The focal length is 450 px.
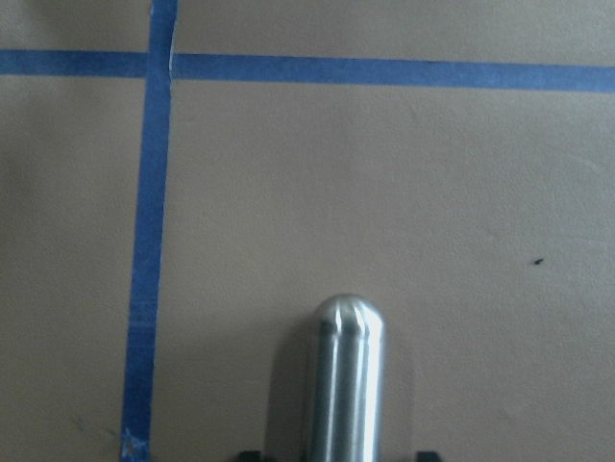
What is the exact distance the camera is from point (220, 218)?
156mm

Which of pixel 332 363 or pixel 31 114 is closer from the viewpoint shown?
pixel 332 363

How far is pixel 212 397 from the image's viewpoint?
0.150 m

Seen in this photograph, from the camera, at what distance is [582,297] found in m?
0.154

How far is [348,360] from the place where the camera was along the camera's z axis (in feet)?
0.442

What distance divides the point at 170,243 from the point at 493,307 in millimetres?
114

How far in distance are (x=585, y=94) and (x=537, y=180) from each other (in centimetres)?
3.7

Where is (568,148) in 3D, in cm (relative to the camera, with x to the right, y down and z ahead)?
(9.3, -3.0, 15.9)

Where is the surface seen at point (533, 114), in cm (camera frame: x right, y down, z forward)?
(8.1, -4.3, 16.0)

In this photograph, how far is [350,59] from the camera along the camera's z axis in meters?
0.162

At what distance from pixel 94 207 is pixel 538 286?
0.514ft

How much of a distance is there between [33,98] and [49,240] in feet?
0.170

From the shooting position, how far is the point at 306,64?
162mm

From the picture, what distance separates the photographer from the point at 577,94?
161 mm

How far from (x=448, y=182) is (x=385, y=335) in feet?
0.189

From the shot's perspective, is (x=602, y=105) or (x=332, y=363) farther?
(x=602, y=105)

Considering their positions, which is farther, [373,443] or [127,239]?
[127,239]

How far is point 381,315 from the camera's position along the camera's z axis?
0.153m

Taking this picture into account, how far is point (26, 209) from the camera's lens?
157 millimetres

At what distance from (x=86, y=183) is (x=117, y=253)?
0.091 feet

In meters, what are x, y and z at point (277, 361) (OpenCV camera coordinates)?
(-0.010, 0.043, 0.152)
